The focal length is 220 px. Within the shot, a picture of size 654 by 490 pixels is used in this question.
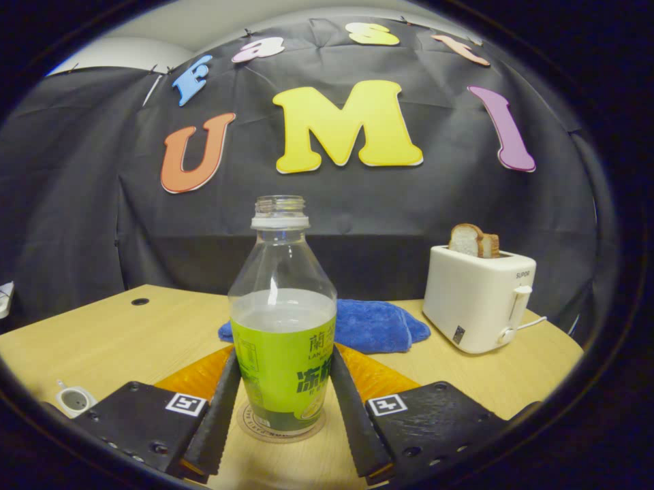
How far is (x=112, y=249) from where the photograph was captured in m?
0.660

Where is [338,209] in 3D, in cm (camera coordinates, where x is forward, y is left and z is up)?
(50.4, -2.9, 9.2)

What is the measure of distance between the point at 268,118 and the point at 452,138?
523mm

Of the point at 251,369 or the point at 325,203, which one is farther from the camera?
the point at 325,203

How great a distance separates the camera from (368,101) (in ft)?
1.529

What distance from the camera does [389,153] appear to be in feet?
1.528

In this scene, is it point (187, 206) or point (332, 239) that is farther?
point (187, 206)

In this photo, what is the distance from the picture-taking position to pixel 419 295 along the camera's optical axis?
495 mm

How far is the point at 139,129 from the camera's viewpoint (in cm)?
69.1

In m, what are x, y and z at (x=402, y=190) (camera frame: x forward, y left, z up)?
(0.463, -0.176, 0.139)

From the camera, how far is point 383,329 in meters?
0.329

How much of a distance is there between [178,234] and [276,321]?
737mm

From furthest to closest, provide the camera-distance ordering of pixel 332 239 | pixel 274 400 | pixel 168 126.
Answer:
pixel 168 126
pixel 332 239
pixel 274 400

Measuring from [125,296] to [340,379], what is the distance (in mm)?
764

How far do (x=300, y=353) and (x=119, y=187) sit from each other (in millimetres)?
1233

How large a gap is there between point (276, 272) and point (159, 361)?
323mm

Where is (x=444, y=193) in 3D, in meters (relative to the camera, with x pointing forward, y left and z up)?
(0.435, -0.272, 0.130)

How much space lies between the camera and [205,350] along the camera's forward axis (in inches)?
11.01

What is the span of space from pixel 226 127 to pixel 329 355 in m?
0.783

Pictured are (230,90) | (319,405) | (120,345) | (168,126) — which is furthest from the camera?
(168,126)

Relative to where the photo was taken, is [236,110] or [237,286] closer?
[237,286]

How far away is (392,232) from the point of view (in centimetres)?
47.3

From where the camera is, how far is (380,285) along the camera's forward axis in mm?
505
